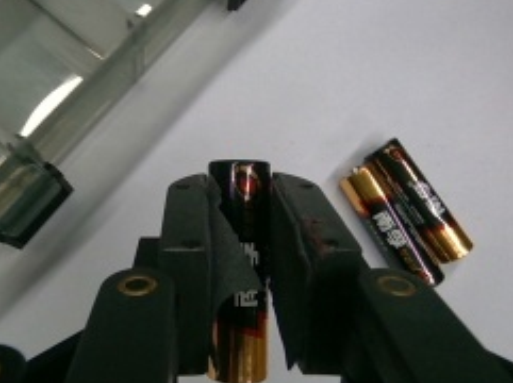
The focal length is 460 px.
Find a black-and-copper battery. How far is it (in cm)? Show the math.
Position in the image: (365, 188)
Edges: (375, 239), (404, 221)
Apparent span = √((404 - 375)² + (239 - 221)²) = 34 px
True span ≈ 1.2 cm
Distance = focal length × true span / apparent span = 460 × 1.2 / 34 = 16.2 cm
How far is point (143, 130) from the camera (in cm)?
17.0
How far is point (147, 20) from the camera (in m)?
0.13
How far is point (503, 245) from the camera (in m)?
0.18
